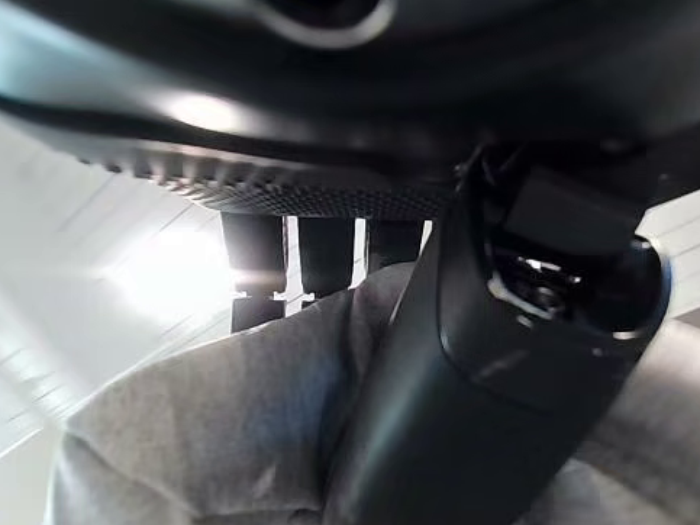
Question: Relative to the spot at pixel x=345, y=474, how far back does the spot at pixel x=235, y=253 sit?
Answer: It's 4.9 cm farther away.

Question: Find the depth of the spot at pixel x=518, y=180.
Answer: It's about 6.0 cm away.

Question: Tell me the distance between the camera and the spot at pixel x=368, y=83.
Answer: Approximately 5.6 cm.

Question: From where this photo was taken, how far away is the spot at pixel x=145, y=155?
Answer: 7.0 cm or so.

